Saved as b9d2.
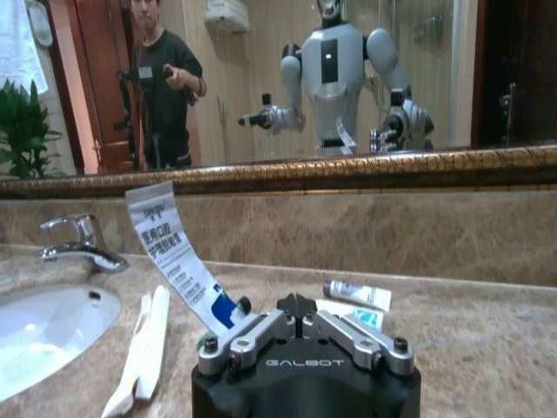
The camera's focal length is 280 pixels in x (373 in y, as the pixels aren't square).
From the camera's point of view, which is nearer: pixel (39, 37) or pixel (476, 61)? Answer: Pixel (476, 61)
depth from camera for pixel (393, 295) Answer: Approximately 49.1 centimetres
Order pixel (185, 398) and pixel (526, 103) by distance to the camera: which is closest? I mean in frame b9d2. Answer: Pixel (185, 398)
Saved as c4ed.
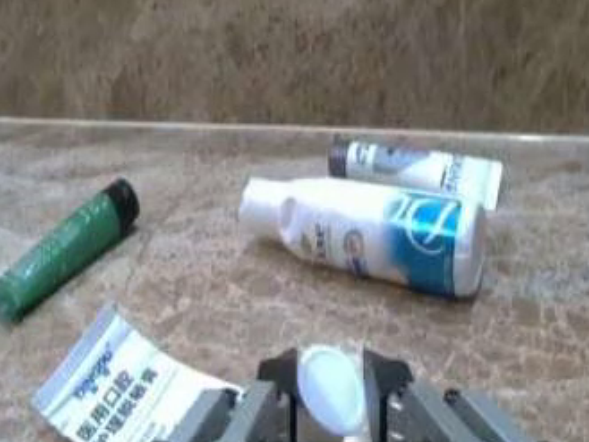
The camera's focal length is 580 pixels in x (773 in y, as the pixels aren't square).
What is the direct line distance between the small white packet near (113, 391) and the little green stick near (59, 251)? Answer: Approximately 10.9 centimetres
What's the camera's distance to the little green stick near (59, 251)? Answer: Approximately 35.4 centimetres
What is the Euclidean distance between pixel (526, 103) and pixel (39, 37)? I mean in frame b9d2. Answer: Approximately 241.7 centimetres
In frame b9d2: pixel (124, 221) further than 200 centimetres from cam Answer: No
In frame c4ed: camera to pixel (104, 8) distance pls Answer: Approximately 53.0 centimetres
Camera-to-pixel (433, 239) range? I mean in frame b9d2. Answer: Approximately 50.3 centimetres
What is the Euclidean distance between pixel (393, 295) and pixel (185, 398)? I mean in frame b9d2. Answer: Approximately 35.0 centimetres
